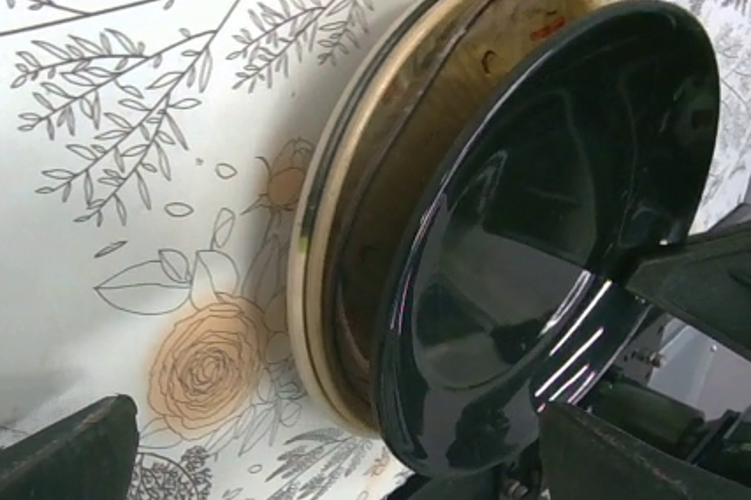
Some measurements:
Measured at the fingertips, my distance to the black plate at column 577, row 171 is 13.2cm.
